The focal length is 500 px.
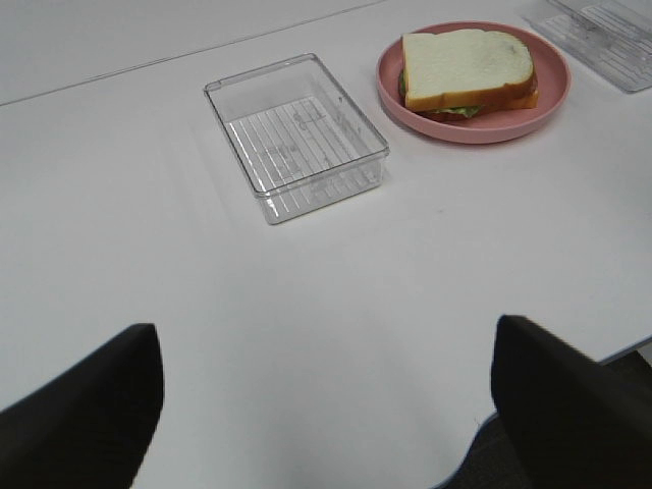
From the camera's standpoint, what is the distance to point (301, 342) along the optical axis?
0.40m

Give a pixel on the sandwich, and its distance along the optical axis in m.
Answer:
(467, 70), 0.537 m

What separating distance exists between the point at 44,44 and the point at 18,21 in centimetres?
10.1

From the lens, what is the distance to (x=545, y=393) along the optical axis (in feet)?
0.32

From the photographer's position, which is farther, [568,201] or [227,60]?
[227,60]

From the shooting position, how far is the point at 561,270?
42.3cm

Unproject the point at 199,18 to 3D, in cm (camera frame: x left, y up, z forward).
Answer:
(18.5, 30.2, 75.2)

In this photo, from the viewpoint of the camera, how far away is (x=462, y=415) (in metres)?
0.35

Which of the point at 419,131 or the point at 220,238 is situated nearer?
the point at 220,238

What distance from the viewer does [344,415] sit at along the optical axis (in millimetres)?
356

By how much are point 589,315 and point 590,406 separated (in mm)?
355

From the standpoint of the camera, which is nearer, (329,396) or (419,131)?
(329,396)

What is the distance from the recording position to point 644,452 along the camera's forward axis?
0.07 meters

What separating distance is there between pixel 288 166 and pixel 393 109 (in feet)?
0.43

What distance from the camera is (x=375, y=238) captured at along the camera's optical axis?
0.46m

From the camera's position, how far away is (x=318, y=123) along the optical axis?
572 mm

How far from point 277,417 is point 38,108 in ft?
1.65

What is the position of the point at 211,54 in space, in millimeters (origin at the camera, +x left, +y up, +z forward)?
(153, 227, 685)
